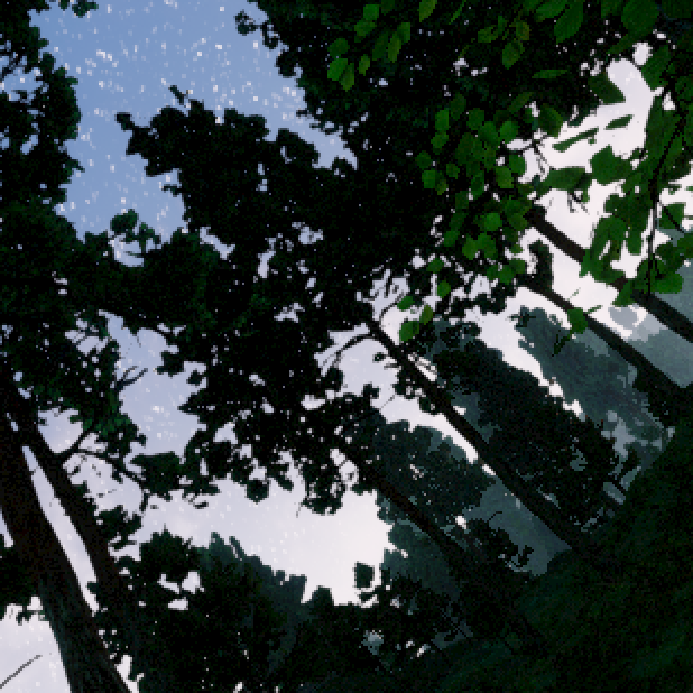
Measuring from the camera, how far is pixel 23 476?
40.3 feet

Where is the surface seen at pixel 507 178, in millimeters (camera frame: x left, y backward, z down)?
(-518, -2207, -532)

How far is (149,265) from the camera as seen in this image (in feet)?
44.8

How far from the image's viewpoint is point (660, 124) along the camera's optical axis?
5.81ft

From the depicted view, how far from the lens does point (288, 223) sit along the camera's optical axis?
1265 inches

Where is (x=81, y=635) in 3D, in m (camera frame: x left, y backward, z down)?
(3.74, -11.01, 4.18)

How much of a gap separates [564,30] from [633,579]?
24337mm

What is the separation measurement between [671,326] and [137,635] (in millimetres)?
32893

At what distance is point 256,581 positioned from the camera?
3534cm

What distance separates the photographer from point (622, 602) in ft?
72.7

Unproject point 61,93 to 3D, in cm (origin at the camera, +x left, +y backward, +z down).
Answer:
(600, -1625, -548)

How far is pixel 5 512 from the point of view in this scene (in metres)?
11.9

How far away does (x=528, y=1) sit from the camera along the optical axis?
213 cm

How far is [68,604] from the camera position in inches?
442
